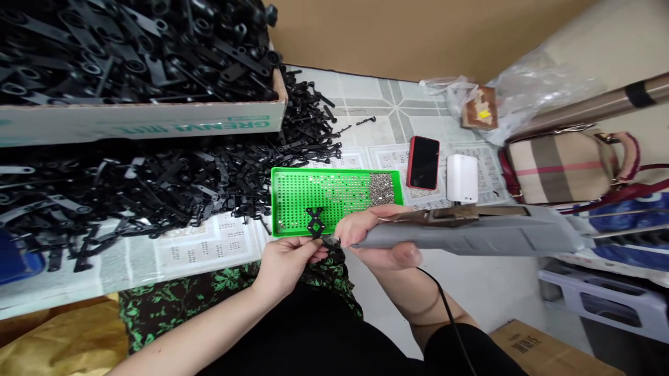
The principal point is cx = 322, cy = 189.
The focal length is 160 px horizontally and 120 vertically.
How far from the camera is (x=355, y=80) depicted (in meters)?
0.372

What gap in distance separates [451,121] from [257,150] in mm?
504

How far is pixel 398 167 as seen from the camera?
370mm

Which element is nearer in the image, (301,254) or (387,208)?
(387,208)

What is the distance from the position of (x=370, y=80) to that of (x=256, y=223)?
48.6 centimetres

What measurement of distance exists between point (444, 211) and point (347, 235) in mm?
97

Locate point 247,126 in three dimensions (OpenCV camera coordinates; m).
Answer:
(-0.077, -0.085, 0.166)

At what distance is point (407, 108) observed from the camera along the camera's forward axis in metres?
0.403

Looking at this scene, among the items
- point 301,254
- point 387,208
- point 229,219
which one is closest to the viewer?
point 387,208

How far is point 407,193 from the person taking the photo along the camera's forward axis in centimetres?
36.6

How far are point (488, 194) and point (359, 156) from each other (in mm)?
392

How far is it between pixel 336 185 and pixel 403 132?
24.9 cm

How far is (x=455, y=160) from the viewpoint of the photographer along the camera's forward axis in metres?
0.385

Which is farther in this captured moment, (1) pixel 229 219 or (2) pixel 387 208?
(1) pixel 229 219

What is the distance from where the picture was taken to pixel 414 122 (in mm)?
403

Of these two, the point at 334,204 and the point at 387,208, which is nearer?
the point at 387,208

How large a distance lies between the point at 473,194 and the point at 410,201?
15.8cm

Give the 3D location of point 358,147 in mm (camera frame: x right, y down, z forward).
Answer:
(76, -121, 352)

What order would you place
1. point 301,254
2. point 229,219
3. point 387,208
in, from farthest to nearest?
point 229,219 → point 301,254 → point 387,208

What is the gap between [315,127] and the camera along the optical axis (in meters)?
0.311

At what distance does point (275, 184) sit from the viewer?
287 mm

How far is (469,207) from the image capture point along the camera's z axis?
11.0cm

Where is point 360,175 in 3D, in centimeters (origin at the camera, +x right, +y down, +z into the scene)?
(7.6, -3.8, 32.9)
